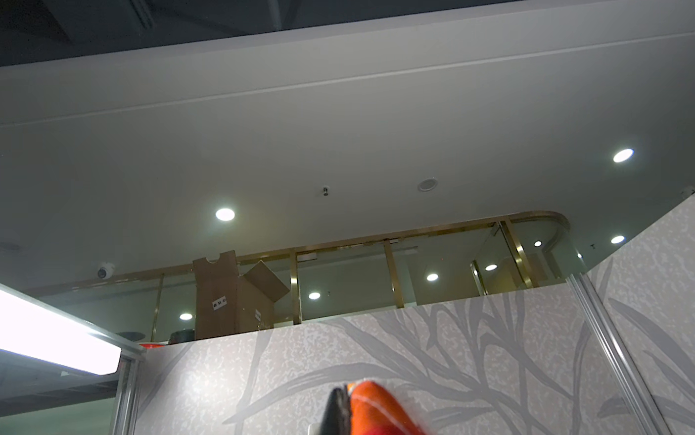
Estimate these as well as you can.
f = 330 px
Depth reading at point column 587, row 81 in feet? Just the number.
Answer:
5.8
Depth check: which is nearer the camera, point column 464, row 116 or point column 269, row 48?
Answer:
point column 269, row 48
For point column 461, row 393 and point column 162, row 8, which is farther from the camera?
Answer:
point column 162, row 8
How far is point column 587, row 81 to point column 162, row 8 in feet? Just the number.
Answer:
7.4
